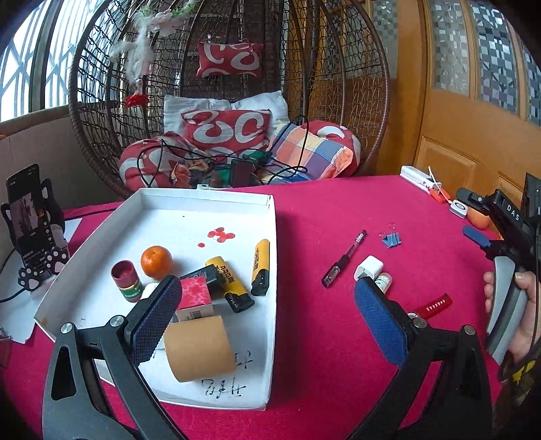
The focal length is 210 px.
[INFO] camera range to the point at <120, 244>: 25.8 centimetres
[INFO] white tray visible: 1
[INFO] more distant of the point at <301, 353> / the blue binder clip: the blue binder clip
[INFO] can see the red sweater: 0
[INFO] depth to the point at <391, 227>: 34.4 centimetres
